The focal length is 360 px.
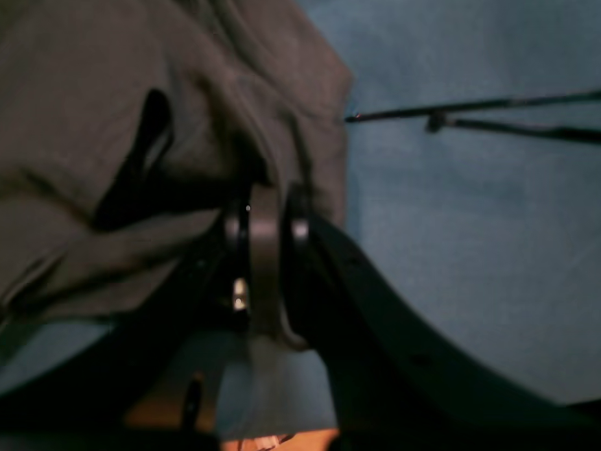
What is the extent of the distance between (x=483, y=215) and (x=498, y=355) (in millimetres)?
52

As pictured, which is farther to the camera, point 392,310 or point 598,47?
point 598,47

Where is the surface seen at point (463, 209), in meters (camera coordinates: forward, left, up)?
(0.135, -0.059, 0.006)

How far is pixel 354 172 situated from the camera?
0.451 ft

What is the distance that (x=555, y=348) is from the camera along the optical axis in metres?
0.134

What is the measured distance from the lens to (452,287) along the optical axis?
0.448 ft

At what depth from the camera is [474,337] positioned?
0.449 feet

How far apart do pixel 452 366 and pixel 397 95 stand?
10.5 cm

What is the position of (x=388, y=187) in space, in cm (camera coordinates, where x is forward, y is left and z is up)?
(13.7, -3.3, 1.4)

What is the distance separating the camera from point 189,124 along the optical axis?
0.129 meters

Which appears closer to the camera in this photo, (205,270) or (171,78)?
(205,270)

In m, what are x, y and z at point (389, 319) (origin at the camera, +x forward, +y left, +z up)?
(0.065, -0.016, -0.017)

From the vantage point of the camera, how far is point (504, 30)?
12.7cm

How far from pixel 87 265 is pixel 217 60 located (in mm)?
93

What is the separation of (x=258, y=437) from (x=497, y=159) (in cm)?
14.8

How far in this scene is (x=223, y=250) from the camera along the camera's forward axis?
8.6 centimetres

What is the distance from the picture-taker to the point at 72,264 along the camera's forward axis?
0.450 feet

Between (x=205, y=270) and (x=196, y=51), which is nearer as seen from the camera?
(x=205, y=270)

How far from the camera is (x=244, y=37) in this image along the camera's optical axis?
12.1 centimetres

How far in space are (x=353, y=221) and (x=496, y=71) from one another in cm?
7.2
